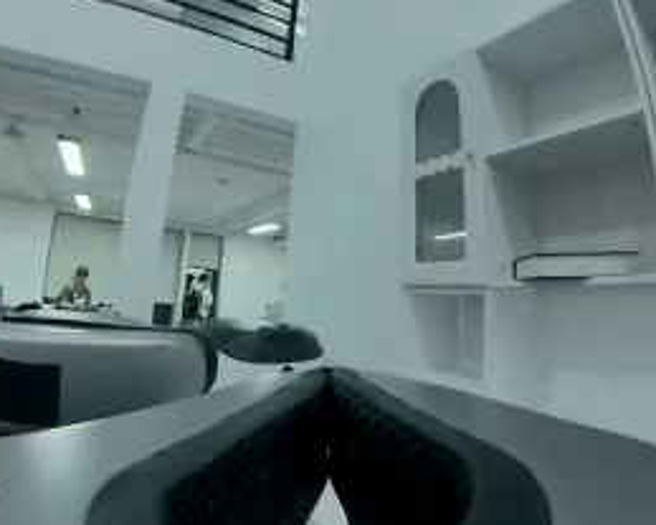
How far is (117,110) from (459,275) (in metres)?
3.023

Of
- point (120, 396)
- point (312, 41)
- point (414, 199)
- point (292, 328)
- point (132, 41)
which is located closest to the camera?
point (120, 396)

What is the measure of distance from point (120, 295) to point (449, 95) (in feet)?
6.067

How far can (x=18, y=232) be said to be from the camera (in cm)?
477.6

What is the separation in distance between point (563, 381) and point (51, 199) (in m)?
6.072

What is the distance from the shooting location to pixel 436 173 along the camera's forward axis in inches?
39.91

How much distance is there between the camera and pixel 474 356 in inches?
45.87

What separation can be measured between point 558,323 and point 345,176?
1.221 meters

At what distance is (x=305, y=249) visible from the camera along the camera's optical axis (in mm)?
2182

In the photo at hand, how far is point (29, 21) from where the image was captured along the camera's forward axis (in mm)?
1532

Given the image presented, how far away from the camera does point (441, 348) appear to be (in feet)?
3.785

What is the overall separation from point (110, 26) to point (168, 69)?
43.5 cm

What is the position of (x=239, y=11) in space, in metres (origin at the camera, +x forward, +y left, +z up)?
(2.434, 0.685, 1.853)

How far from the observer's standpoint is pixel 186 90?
205.4cm

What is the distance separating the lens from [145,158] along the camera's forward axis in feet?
6.420

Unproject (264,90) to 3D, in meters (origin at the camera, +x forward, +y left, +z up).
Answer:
(2.342, 0.429, 1.130)

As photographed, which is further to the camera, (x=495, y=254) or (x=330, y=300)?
(x=330, y=300)

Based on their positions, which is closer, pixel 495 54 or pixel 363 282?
pixel 495 54

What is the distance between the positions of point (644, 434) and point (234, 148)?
11.034 feet

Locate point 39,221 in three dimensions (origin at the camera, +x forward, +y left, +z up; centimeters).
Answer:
(492.5, 428.9, 44.6)

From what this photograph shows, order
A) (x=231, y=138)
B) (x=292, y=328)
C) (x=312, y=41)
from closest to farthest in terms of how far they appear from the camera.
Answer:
(x=292, y=328) < (x=312, y=41) < (x=231, y=138)

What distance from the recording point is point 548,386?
3.173 ft
